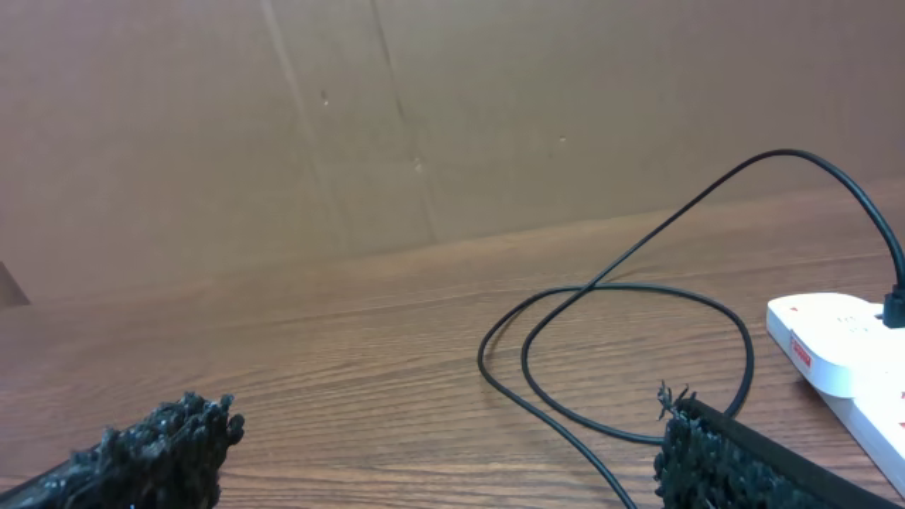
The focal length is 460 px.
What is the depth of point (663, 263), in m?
0.475
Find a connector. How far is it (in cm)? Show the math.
Position in the image: (894, 304)
Endpoints: (893, 286), (893, 327)
Size in pixels = 327 - 286 = 41 px
Real size ~ 2.3 cm
Depth = focal length * real size / size in pixels = 460 * 2.3 / 41 = 25.8 cm
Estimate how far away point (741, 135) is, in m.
0.532
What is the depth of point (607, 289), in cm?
45.7
